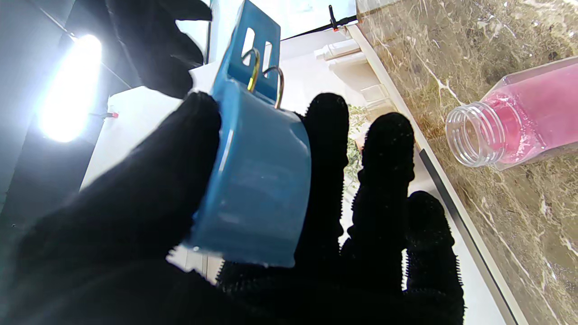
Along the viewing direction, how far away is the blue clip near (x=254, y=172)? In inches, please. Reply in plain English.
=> Somewhere near 2.8 inches.
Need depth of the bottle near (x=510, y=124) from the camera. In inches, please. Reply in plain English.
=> Around 6.5 inches.
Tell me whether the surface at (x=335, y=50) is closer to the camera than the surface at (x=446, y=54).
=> No
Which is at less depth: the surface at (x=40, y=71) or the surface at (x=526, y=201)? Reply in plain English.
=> The surface at (x=526, y=201), by the look of it.
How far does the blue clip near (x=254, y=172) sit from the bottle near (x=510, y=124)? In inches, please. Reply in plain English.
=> About 7.3 inches.
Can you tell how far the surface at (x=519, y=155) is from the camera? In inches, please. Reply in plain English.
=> About 6.7 inches from the camera.
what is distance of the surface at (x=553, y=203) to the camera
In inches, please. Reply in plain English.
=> Around 11.0 inches.
